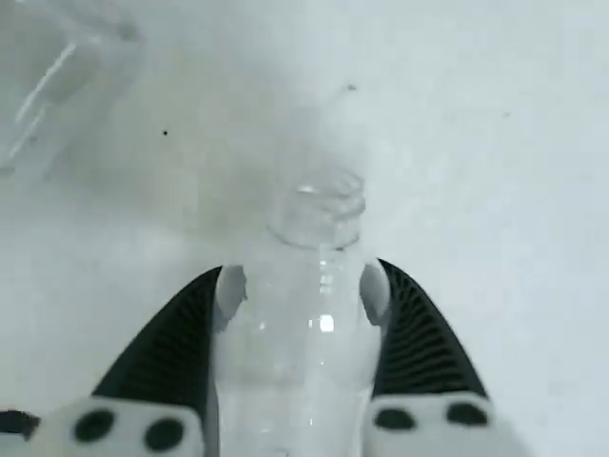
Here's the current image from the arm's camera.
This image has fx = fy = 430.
- Could you estimate how far the point at 444,150 is from the camera? (Unit: mm) Just the number.
= 123
- i need the depth for the point at 214,107
(Unit: mm) Just the number.
= 125
- How far off is the point at 104,438 from the point at 214,107? (Unit: mm) Just the number.
= 89
- Now determine: the point at 538,179 or the point at 104,438, which is farther from the camera?
= point at 538,179
- the depth at the point at 226,81? (Unit: mm) Just the number.
= 122
- depth of the point at 319,33
(Unit: mm) Just the number.
= 115
- Less than 190 millimeters between the lens and the point at 244,134? Return a boolean.
= True
- How far is it from the point at 538,179 over to the point at 226,81? (Unit: mm) Just the number.
= 93
